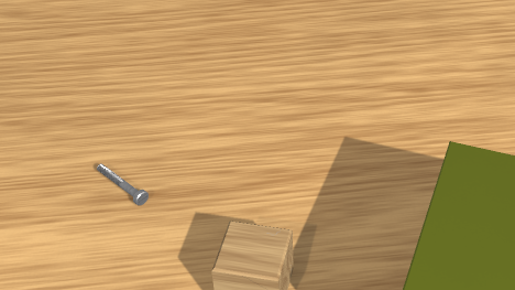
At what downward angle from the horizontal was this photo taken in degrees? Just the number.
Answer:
43
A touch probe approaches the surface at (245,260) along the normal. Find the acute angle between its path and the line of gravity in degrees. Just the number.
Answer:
0
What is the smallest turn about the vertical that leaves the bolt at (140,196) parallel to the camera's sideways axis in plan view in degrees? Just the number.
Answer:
44
